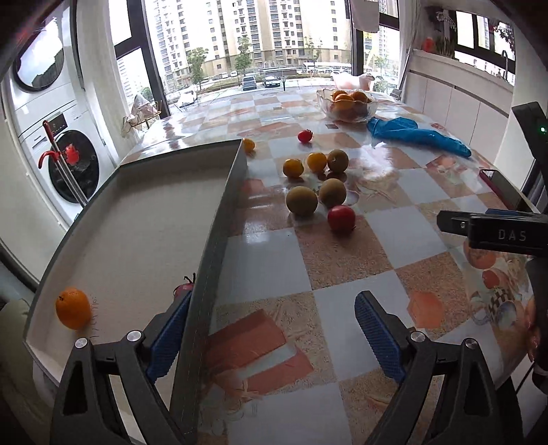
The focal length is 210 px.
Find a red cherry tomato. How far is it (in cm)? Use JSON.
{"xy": [341, 217], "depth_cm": 15.8}
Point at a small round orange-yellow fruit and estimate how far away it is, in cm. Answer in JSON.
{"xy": [294, 169], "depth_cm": 21.6}
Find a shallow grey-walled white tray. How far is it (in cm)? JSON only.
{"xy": [157, 223], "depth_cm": 19.8}
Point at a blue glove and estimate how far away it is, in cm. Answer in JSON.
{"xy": [400, 128], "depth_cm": 29.5}
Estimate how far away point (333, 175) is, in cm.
22.6
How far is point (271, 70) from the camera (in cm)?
265.4
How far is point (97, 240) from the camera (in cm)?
19.1
